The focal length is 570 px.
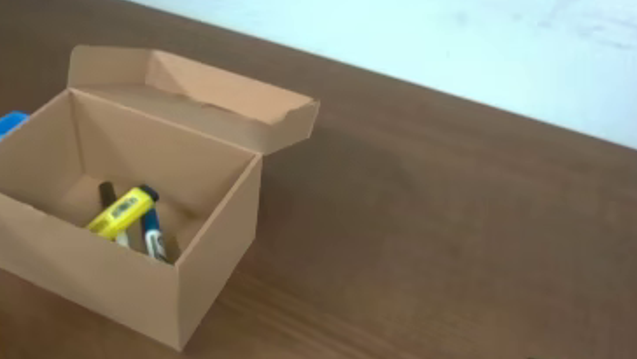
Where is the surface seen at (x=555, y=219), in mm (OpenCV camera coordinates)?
(233, 40, 595)

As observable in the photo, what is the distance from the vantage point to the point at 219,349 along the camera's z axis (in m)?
0.430

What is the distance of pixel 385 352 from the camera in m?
0.450

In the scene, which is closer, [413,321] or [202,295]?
[202,295]

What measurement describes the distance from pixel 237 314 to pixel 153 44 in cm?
44.5

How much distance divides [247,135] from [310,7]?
1.034 ft

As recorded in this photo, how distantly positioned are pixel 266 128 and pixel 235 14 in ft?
1.036

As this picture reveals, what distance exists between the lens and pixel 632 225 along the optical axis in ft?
1.979

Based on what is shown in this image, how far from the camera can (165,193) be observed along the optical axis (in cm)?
52.2

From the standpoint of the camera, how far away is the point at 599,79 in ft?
2.209

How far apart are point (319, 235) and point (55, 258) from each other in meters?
0.235

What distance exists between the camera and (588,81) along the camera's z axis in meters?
0.679

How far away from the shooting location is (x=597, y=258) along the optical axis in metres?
0.562

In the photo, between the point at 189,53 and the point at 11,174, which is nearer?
the point at 11,174

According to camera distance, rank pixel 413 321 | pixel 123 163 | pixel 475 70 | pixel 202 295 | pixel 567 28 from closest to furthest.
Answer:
pixel 202 295
pixel 413 321
pixel 123 163
pixel 567 28
pixel 475 70

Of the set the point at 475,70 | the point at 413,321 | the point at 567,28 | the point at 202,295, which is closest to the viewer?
the point at 202,295

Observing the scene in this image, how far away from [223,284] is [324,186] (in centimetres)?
16.3

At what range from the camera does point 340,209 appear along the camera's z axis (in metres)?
0.563

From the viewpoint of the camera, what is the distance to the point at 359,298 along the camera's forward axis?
19.12 inches

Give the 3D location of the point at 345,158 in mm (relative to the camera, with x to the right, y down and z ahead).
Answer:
(27, -23, 623)

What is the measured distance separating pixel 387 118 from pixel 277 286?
0.289m

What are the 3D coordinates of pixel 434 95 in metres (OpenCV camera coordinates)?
(0.144, -0.106, 0.740)

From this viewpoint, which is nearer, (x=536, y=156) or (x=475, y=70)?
(x=536, y=156)
